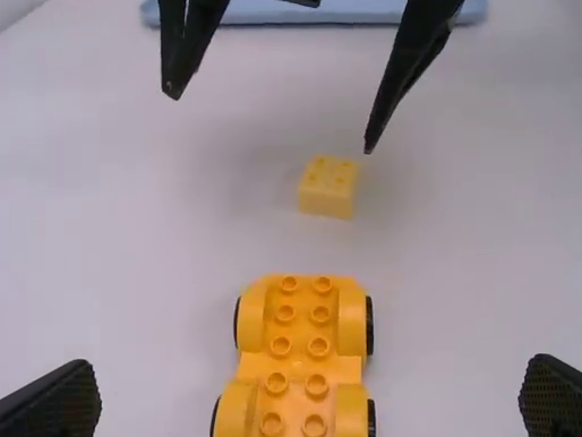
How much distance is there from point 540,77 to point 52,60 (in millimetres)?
471

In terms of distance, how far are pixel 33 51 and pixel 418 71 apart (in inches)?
18.06

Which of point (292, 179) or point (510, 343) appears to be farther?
point (292, 179)

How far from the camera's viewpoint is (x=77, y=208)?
0.978 ft

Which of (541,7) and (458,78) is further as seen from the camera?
(541,7)

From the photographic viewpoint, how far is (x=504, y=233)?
248 millimetres

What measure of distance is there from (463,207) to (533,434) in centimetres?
19.2

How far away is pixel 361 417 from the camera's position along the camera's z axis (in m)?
0.16

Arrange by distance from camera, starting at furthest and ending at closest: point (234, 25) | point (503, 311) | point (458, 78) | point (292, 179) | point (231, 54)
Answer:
point (234, 25)
point (231, 54)
point (458, 78)
point (292, 179)
point (503, 311)

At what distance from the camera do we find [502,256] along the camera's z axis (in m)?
0.24

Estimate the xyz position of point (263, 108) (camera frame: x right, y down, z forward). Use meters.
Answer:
(-0.022, -0.090, 0.364)

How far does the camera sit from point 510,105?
0.34 m

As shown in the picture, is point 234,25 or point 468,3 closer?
point 468,3

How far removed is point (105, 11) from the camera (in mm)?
555

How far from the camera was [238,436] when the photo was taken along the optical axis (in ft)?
0.52

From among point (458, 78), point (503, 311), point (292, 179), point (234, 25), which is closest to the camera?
point (503, 311)

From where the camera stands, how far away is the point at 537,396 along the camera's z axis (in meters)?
0.09

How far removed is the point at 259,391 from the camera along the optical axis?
17.4 centimetres

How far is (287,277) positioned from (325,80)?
0.762 feet

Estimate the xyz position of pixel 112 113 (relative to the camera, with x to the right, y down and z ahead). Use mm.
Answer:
(-151, -89, 379)

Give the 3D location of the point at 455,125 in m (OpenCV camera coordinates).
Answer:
(0.123, -0.070, 0.325)

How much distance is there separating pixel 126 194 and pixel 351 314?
19.0 centimetres

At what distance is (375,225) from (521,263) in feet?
0.27
